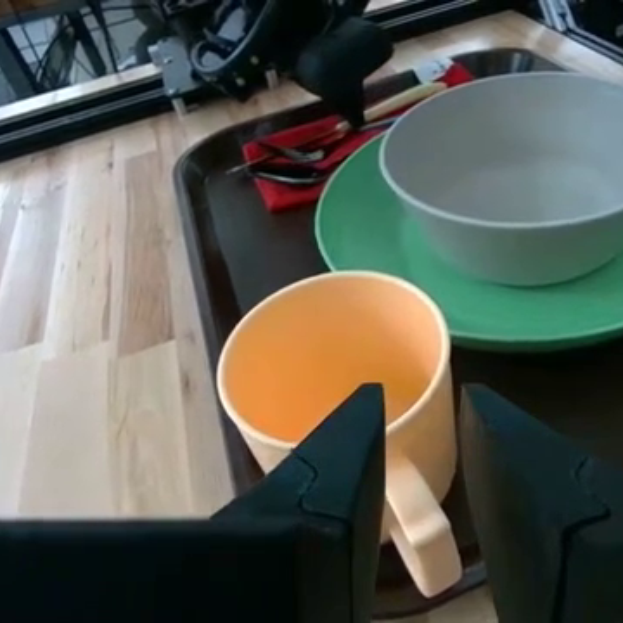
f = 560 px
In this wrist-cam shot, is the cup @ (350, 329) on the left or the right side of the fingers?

left

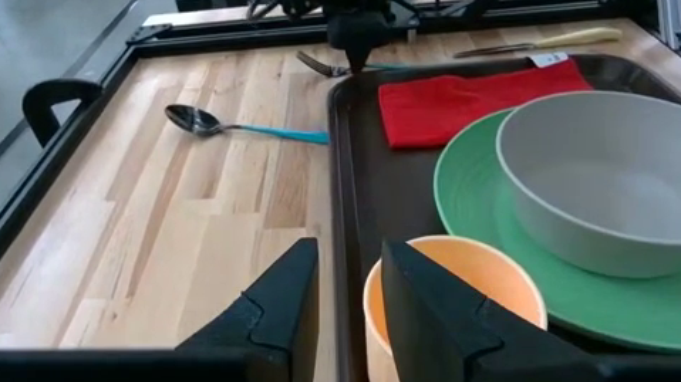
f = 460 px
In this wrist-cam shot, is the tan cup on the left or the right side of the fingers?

right

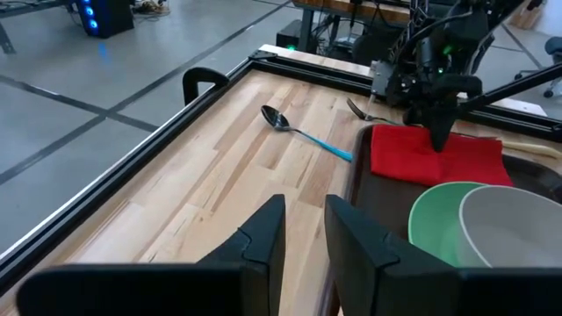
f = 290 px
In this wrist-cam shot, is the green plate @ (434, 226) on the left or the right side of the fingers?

right

